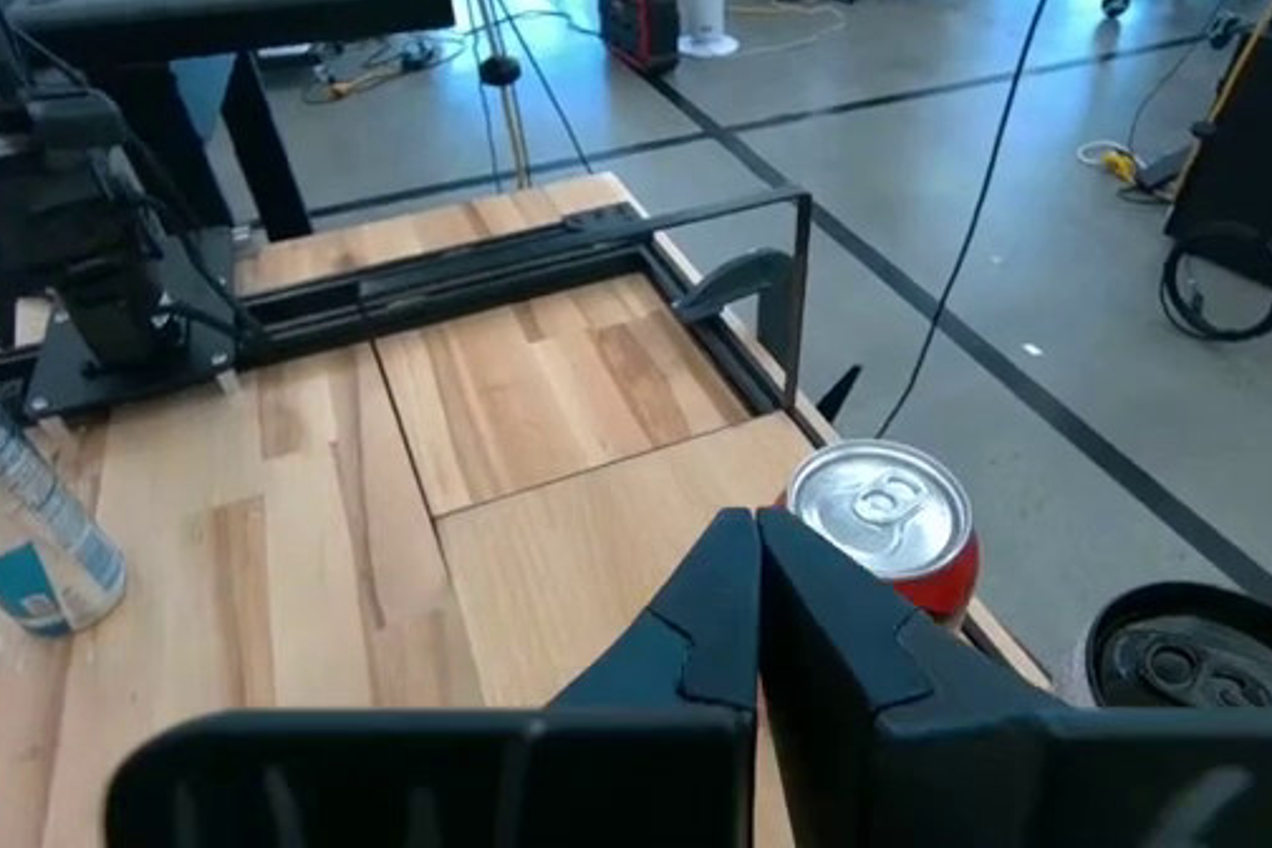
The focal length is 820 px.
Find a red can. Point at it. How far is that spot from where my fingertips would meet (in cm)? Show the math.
Where the fingertips would meet: at (763, 537), depth ≈ 10.9 cm
Red can: at (874, 493), depth ≈ 24.8 cm
Ahead = object depth - fingertip depth = 24.8 - 10.9 = 13.9 cm
Right of the fingertips ≈ 4.7 cm
Down from the fingertips ≈ 1.1 cm
Total distance = sqrt(ahead^2 + right^2 + down^2) = sqrt(13.9^2 + 4.7^2 + 1.1^2) = 14.7 cm
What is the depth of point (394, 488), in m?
0.49
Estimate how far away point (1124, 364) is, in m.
1.90
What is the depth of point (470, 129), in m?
3.07
